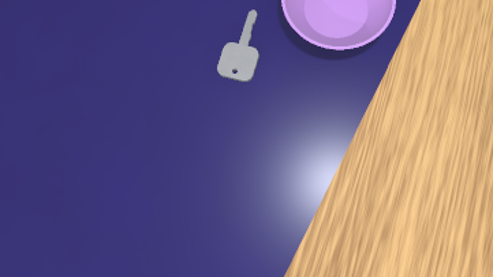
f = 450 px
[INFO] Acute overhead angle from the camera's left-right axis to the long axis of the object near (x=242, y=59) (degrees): 74
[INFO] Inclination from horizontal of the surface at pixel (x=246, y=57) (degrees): 0
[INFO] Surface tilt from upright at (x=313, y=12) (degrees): 89
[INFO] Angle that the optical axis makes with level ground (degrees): 77
